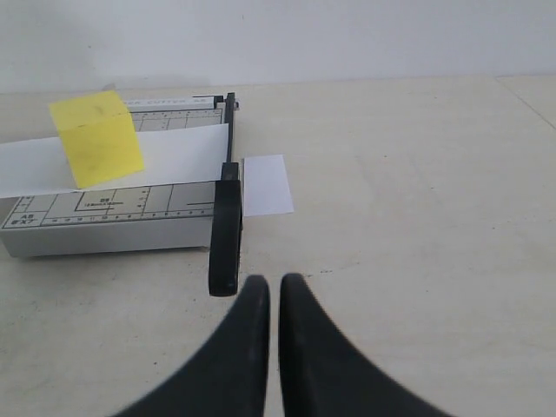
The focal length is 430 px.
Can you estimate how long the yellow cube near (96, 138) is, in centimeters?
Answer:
8.2 centimeters
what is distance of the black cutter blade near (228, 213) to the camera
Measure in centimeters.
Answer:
29.8 centimeters
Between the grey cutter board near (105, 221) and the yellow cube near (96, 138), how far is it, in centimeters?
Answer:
7.3 centimeters
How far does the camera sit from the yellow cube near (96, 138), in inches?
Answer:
14.4 inches
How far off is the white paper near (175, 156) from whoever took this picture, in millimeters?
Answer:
425 millimeters
